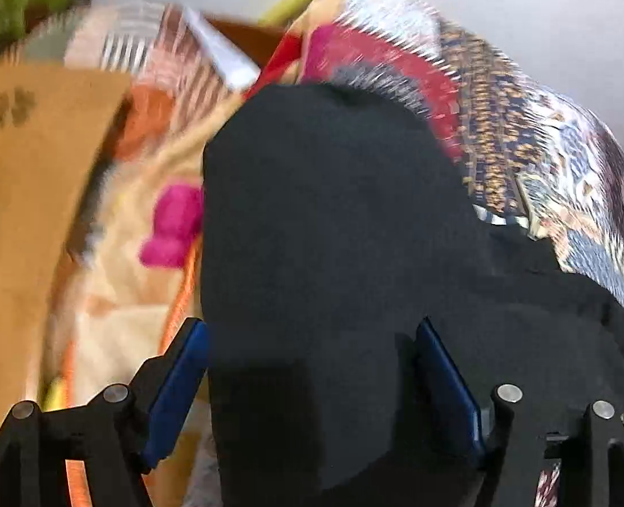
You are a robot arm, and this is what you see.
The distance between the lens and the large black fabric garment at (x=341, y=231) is 14.0 cm.
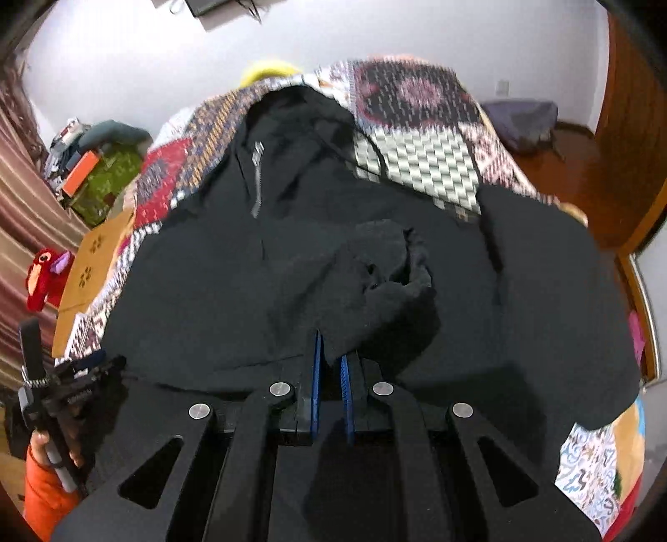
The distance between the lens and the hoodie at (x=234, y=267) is 25.0 cm.
